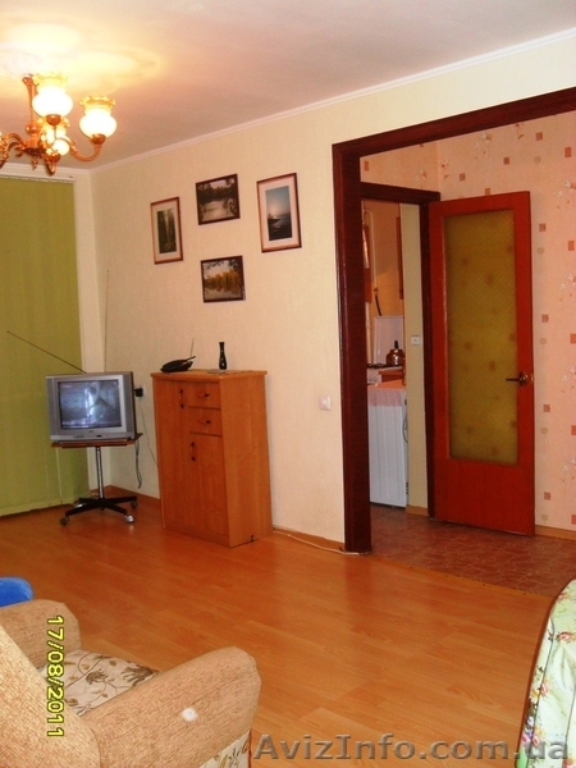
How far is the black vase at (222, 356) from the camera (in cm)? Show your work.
Opposite edges: (222, 341), (222, 370)
Real size ~ 18.8 cm
Size in pixels = 370 - 341 = 29 px
Focal length ~ 780 px
Distance from the camera = focal length * real size / size in pixels = 780 * 18.8 / 29 = 505.7 cm
